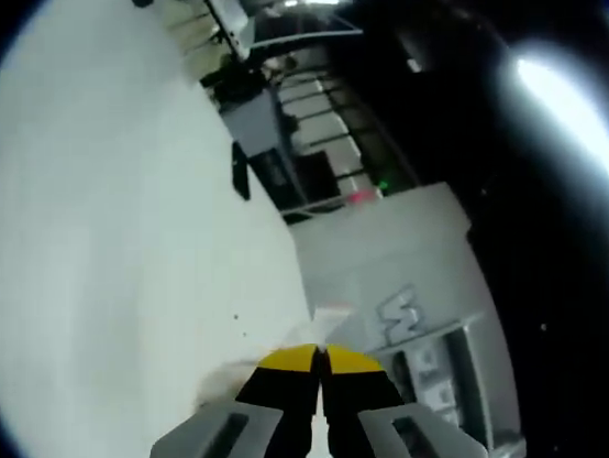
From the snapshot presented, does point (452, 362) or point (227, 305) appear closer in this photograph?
point (227, 305)

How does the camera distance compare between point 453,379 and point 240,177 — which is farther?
point 453,379

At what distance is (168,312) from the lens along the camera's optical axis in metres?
0.212

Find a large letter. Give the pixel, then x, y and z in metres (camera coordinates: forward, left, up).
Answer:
[399,315], at (2.296, -1.044, -0.947)

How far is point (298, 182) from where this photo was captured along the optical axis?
8.256 feet

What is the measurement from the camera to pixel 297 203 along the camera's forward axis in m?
2.766

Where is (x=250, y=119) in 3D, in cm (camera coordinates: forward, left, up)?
(223.7, 58.2, 116.1)

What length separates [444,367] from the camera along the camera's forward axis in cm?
181.4

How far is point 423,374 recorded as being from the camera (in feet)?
5.246

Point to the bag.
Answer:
[328, 319]

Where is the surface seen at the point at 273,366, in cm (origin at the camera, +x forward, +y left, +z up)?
(7.7, 1.2, -5.2)

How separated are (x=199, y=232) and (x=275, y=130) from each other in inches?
78.83

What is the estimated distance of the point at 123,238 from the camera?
18.0cm

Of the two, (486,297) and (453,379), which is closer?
(453,379)

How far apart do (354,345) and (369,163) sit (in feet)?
9.642

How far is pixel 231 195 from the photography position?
0.506m

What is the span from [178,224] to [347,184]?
12.120ft

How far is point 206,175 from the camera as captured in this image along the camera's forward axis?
405 mm

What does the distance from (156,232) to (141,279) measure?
0.064 metres
